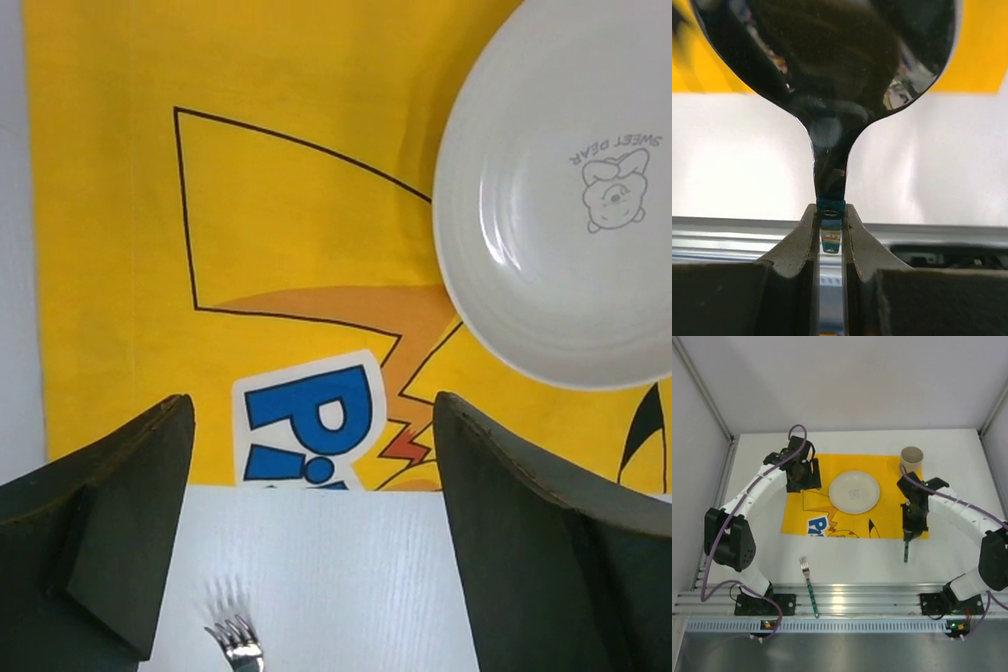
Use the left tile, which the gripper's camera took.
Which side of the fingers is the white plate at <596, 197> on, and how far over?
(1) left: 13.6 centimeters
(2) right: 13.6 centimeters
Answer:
2
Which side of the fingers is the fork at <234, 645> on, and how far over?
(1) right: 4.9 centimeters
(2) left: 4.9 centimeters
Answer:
2
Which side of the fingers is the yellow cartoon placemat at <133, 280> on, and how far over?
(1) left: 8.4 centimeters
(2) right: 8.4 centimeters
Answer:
1
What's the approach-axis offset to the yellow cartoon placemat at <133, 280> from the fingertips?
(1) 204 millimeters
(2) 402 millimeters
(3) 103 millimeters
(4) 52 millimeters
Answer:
3
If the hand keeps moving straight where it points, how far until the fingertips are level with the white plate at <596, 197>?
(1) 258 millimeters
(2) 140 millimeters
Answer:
2
